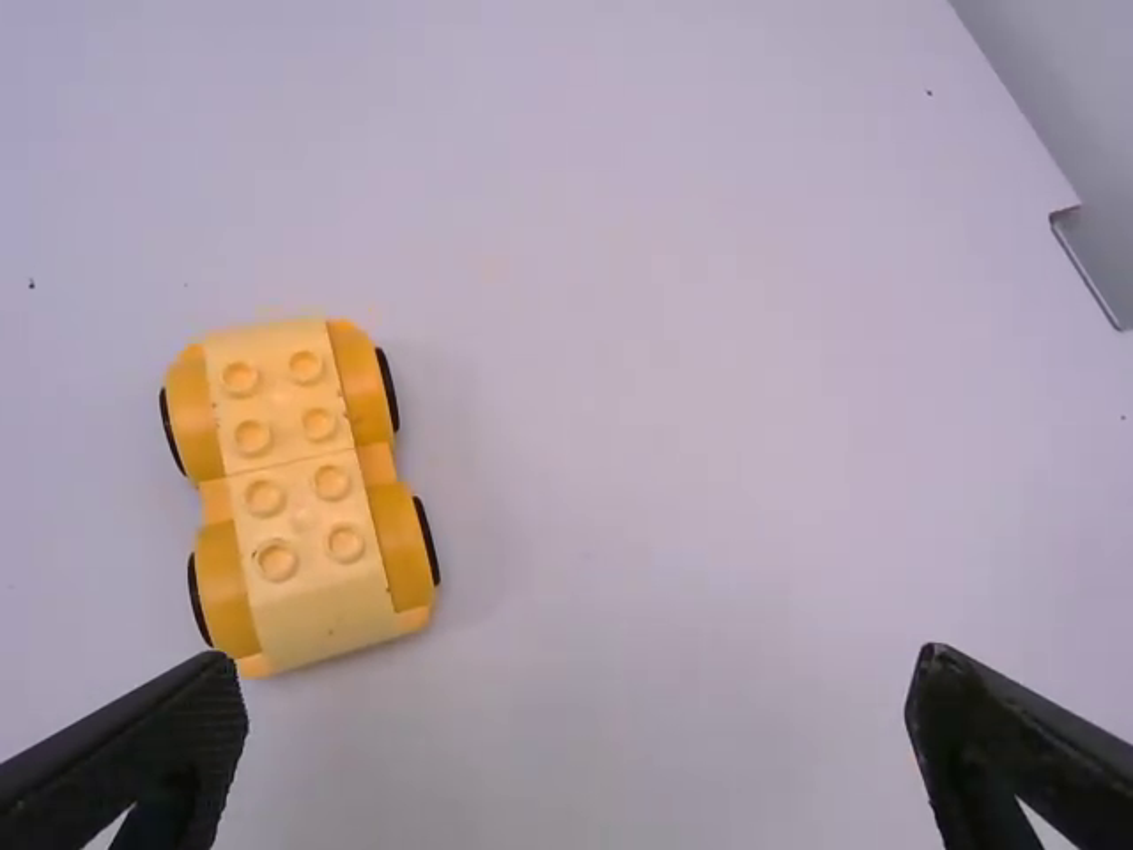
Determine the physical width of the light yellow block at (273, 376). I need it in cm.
approximately 3.1 centimetres
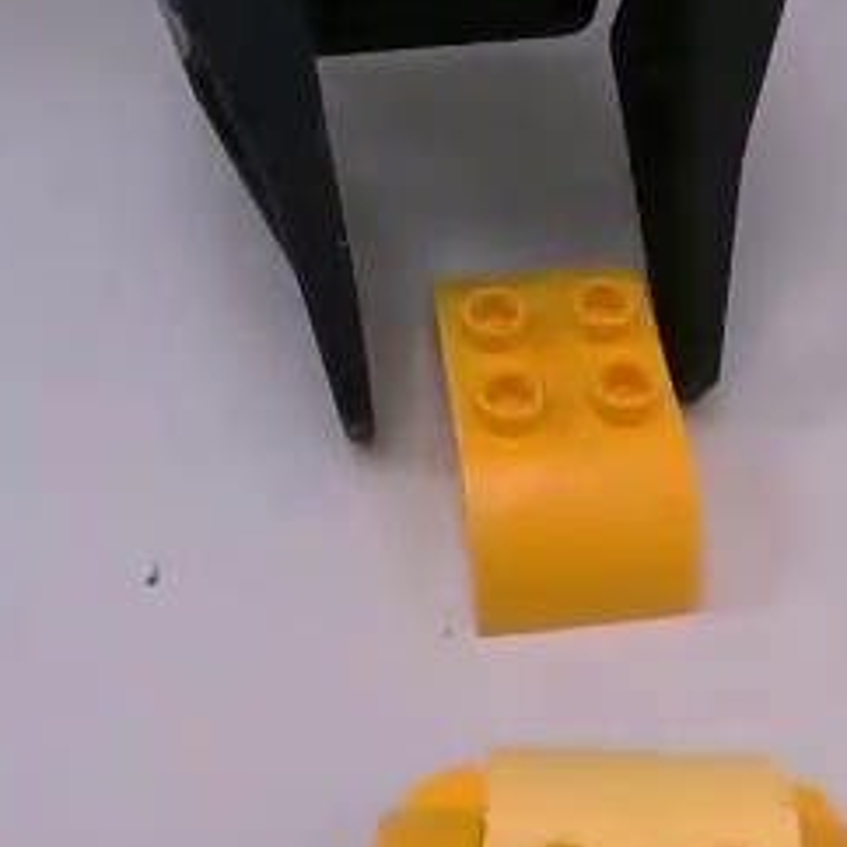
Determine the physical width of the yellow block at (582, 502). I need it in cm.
approximately 3.2 centimetres
